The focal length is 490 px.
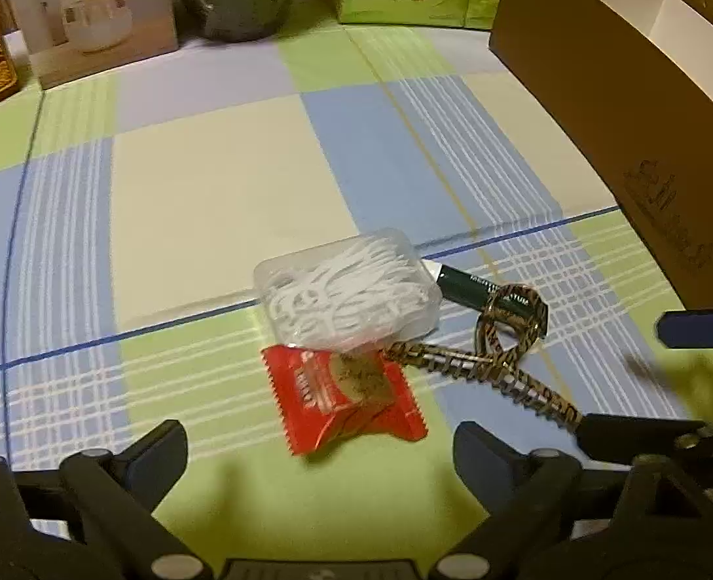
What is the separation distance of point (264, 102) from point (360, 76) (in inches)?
3.43

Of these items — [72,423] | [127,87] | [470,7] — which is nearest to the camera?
[72,423]

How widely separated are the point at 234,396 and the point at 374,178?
167 millimetres

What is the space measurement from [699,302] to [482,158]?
186 mm

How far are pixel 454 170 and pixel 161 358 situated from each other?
0.732 ft

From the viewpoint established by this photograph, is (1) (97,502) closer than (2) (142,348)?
Yes

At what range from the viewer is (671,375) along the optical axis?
0.253 metres

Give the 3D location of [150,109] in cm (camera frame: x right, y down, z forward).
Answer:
(-15.6, -14.2, 33.6)

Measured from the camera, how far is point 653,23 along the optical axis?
1.458 feet

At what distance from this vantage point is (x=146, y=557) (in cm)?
5.8

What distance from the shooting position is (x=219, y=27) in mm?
378

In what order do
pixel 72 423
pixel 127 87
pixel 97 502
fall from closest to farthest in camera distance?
pixel 97 502
pixel 72 423
pixel 127 87

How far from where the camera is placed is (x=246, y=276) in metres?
0.262

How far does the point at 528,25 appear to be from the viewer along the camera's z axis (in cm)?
36.6

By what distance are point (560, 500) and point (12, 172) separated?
1.251 ft

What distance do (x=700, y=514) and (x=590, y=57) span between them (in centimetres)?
34.7

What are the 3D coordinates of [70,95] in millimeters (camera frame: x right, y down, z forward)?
(-241, -171, 343)

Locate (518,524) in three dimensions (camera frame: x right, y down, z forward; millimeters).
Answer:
(27, 38, 71)

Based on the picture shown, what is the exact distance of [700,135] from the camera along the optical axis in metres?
0.238

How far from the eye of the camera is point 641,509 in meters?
0.069

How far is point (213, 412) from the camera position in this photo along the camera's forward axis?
0.719 ft

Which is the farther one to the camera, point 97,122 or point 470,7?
point 470,7

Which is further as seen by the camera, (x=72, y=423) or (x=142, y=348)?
(x=142, y=348)
